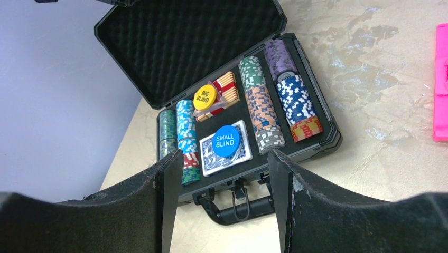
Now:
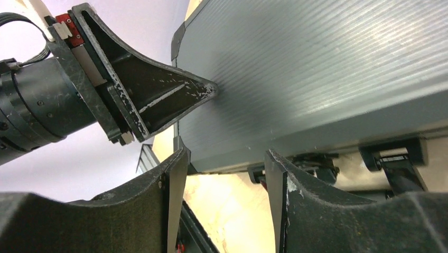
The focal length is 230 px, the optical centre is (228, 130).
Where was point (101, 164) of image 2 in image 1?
hidden
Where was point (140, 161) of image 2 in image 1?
hidden
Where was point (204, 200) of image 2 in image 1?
hidden
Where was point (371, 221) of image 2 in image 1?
on the gripper
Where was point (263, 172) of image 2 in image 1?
[203, 195]
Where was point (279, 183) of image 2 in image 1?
on the gripper
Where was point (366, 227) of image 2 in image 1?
on the gripper
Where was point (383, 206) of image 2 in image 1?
on the gripper
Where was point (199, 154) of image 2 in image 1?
hidden
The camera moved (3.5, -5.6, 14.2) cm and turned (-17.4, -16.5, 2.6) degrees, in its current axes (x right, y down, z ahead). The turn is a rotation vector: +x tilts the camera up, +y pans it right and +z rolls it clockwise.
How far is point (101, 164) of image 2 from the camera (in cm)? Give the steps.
In image 1: hidden, so can't triangulate
Depth by eye: about 62.0 cm
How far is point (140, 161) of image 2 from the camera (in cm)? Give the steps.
In image 1: hidden, so can't triangulate
Depth by eye: about 67.5 cm
